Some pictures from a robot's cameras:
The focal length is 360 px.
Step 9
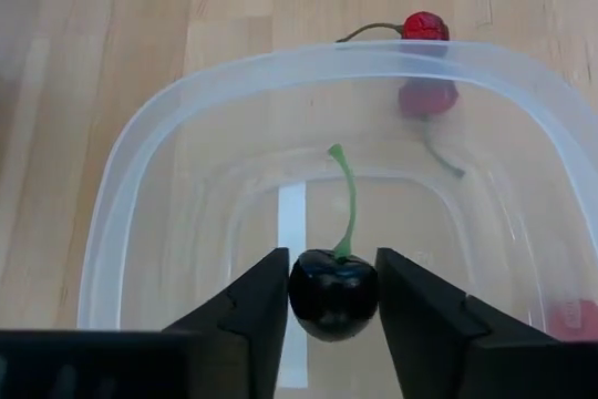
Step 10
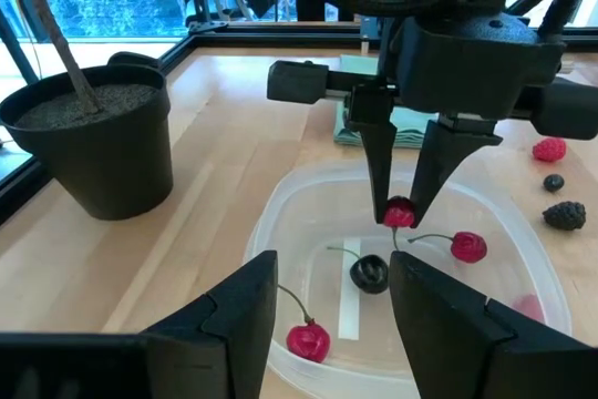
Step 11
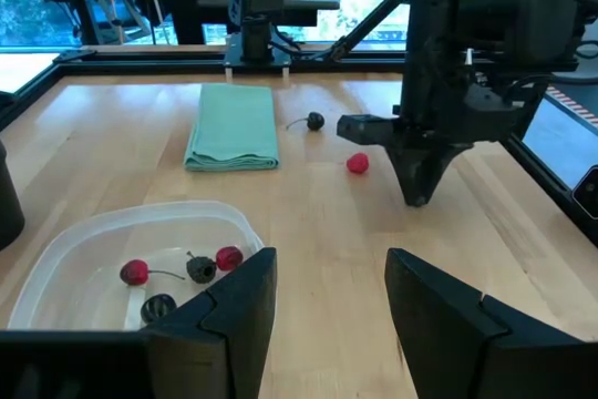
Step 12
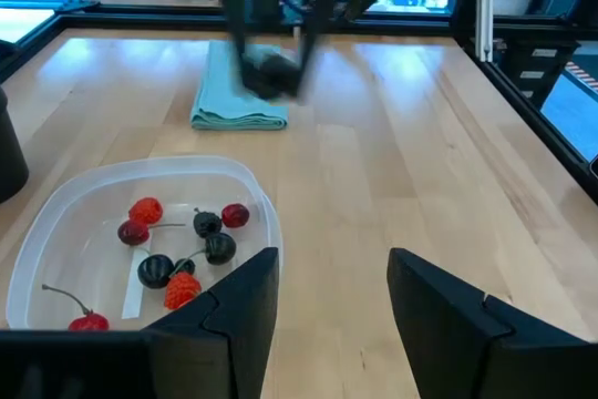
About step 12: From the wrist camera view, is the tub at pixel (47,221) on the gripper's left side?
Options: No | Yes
Yes
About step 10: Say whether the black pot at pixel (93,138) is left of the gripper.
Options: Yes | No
Yes
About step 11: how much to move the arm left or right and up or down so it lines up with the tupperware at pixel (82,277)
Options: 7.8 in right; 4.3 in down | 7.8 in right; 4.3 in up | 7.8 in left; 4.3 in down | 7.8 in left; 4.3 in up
7.8 in left; 4.3 in down
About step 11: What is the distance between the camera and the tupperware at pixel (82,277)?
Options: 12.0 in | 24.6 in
12.0 in
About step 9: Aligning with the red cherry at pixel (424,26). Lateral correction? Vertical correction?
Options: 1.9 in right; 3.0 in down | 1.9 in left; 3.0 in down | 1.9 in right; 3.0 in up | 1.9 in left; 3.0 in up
1.9 in right; 3.0 in up
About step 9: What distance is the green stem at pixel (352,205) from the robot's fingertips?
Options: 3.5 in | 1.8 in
1.8 in
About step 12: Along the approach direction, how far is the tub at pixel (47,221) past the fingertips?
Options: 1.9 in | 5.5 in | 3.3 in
5.5 in
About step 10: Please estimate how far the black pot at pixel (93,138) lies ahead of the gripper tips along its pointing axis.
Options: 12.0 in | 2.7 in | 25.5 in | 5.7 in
5.7 in
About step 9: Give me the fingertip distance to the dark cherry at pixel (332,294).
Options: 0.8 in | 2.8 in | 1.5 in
0.8 in
